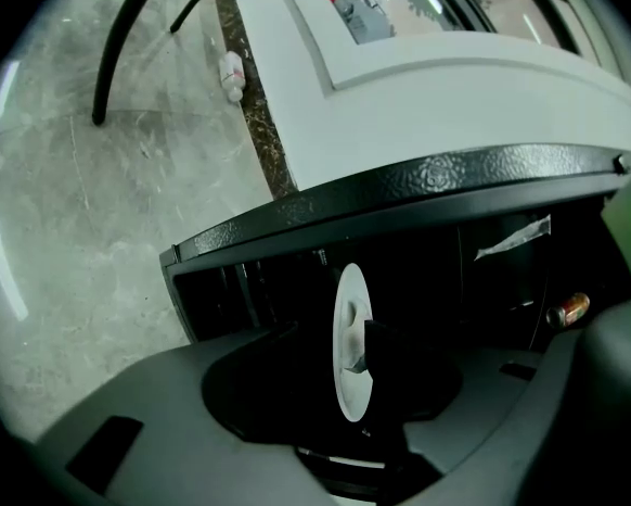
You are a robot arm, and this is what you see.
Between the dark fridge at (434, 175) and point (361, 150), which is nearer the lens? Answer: The dark fridge at (434, 175).
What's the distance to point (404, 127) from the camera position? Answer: 293 millimeters.
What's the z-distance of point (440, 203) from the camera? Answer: 58 millimeters.
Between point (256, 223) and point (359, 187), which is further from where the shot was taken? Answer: Point (256, 223).
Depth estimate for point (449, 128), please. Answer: 253 millimeters.
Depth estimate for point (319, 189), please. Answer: 80 millimeters.
